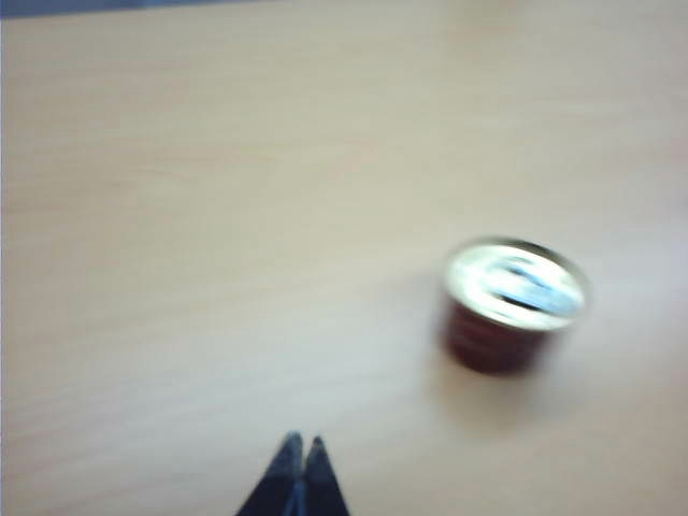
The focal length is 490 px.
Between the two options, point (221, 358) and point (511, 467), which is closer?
point (511, 467)

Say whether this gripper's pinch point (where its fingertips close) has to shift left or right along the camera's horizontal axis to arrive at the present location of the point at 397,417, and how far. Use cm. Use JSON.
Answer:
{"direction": "right", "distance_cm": 2.8}

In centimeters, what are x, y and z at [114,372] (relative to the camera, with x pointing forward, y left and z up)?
(21.9, 10.6, -5.0)

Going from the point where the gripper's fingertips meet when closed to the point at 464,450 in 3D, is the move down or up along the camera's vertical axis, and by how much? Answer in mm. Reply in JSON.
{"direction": "down", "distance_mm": 38}

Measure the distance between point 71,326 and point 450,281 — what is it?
18.2 cm

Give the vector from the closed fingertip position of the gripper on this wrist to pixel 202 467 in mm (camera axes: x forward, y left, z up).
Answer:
(93, 48, -42)

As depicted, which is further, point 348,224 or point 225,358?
point 348,224

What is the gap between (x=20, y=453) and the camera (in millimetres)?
190

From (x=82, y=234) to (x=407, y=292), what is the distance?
7.59 inches

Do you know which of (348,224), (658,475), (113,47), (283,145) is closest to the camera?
(658,475)

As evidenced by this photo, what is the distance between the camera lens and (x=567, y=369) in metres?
0.223

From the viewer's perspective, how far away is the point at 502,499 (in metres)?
0.181

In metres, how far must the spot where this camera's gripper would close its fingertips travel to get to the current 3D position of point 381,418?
0.115

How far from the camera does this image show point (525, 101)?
0.430 metres

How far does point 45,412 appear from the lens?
0.203 m

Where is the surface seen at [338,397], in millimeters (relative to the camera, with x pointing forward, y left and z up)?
(211, 7, -60)

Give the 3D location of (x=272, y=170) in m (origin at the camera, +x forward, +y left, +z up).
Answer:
(0.341, 0.056, 0.062)

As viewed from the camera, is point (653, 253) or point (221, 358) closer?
point (221, 358)

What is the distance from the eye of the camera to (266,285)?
260 millimetres

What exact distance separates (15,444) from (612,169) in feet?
1.250

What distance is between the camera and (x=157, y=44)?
0.512 m

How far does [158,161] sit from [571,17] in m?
0.527

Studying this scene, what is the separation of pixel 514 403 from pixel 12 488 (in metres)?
0.199

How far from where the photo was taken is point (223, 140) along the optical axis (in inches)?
14.58

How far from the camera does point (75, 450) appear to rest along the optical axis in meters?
0.191

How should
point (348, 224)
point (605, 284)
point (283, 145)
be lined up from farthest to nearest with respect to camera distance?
1. point (283, 145)
2. point (348, 224)
3. point (605, 284)

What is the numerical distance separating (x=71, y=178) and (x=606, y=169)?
37.1 centimetres
